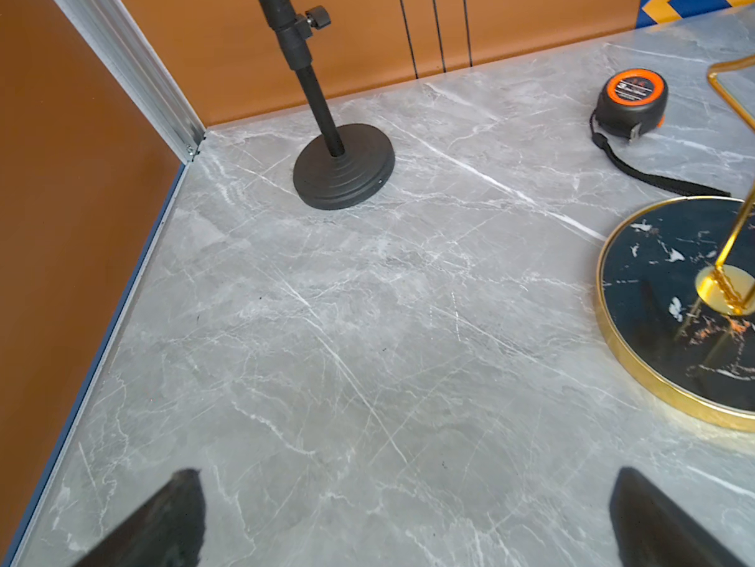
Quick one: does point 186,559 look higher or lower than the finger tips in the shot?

lower

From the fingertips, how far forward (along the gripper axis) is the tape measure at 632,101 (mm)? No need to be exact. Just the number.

320

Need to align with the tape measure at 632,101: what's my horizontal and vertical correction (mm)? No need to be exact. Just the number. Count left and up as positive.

(-194, +35)

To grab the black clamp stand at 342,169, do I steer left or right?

left

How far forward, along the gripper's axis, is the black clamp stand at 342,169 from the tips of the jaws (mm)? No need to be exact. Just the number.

351

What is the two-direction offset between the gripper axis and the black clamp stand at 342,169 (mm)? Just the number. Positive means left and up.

(+69, -31)

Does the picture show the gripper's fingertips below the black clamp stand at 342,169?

yes

